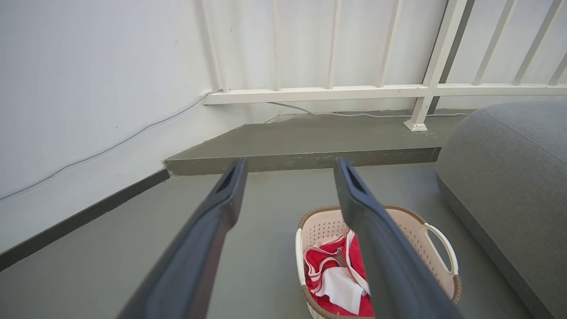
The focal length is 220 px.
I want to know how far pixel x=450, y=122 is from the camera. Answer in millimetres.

983 mm

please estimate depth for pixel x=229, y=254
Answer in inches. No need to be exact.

22 in

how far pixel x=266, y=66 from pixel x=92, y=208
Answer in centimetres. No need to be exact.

79 cm

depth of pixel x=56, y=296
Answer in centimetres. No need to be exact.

48 cm

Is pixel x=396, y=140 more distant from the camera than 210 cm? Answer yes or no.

No

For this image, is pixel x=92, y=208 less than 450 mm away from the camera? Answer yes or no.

No

